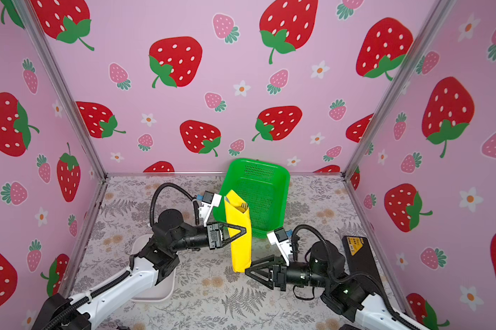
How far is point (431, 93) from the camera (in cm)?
80.0
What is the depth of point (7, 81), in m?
0.768
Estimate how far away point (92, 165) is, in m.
1.193
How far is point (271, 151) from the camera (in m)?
1.182
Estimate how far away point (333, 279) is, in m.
0.558
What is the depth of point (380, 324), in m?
0.511
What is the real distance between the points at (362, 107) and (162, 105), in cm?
79.5
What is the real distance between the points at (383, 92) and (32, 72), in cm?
121.7
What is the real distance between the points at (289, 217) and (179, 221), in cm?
64.5
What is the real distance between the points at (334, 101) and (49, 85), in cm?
105.1
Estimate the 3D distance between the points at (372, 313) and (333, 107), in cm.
79.6
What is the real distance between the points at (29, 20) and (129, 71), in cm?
29.8
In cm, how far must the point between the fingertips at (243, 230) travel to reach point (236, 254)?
6.4
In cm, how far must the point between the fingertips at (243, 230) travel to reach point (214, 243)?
9.9
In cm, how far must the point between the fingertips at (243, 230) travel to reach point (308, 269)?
18.1
